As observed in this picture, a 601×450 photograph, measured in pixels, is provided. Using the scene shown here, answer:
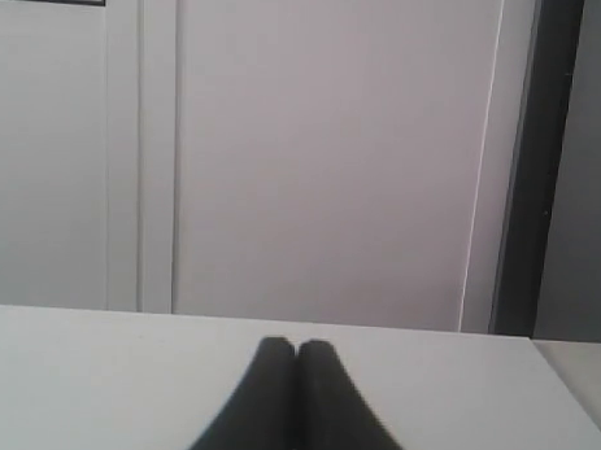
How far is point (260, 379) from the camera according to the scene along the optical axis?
97 mm

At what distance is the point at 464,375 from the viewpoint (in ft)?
2.12

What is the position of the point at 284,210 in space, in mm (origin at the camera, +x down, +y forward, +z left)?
(-22, 971, 24)

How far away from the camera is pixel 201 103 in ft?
3.09

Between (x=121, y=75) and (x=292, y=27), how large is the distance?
0.26m

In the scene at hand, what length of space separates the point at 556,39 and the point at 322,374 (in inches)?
35.02

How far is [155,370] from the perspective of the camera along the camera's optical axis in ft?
2.04

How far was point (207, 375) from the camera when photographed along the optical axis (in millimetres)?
617

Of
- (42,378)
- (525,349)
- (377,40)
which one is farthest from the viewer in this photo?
(377,40)

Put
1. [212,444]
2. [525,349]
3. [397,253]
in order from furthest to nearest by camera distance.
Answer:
[397,253] → [525,349] → [212,444]

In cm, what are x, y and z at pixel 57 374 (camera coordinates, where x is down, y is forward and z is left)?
(14.0, 60.4, 22.7)

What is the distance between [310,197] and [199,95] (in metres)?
0.22

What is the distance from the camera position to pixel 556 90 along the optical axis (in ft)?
2.91

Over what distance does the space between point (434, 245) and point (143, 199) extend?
0.45 meters

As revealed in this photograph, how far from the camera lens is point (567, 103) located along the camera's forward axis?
2.948 feet

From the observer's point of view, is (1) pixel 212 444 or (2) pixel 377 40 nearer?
(1) pixel 212 444

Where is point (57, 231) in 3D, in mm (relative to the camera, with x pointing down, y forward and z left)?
(10, 998, 377)

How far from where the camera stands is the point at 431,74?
91.3 centimetres

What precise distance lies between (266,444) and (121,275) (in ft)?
3.20

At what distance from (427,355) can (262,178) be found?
39.7cm

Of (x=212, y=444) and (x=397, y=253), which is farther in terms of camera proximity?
(x=397, y=253)

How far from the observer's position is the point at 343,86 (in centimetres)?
92.4
